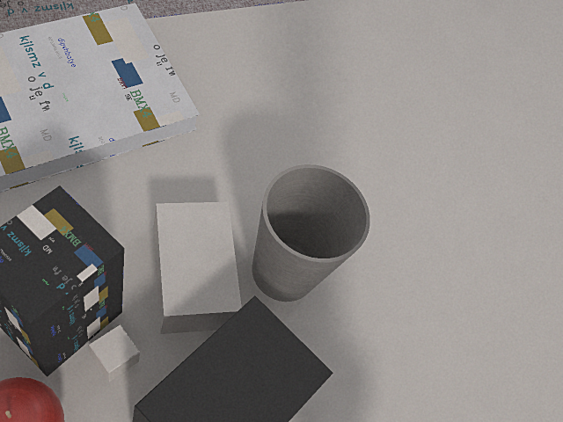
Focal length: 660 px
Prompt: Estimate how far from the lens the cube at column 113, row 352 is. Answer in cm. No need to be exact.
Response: 50

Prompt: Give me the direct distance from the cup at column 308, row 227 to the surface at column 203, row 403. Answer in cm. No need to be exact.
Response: 20

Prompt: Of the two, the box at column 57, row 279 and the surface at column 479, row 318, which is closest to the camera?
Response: box at column 57, row 279

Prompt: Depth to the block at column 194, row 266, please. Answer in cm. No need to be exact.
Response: 53

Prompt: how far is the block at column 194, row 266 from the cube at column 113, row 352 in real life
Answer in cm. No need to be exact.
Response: 9

